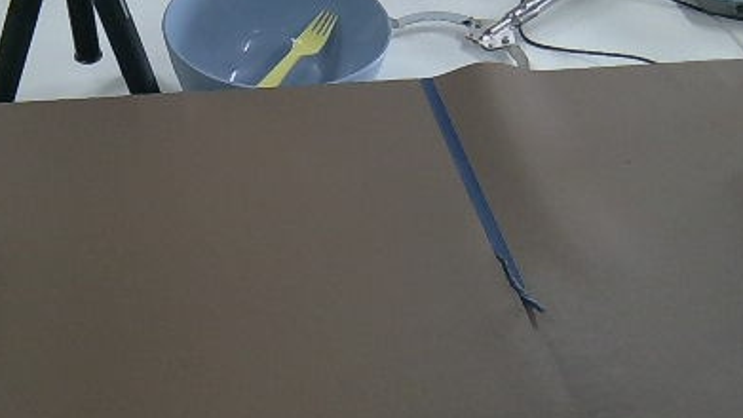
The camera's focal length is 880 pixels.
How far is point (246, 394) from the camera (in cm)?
49.3
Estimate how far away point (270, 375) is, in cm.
50.2
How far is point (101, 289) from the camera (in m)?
0.542
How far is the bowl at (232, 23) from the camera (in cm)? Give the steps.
True span: about 19.3 cm
Opposite edges: (164, 31), (388, 20)
Apparent span = sqrt((388 - 164)^2 + (31 - 20)^2) = 224 px
Depth = focal length * true span / apparent span = 880 * 19.3 / 224 = 75.8 cm
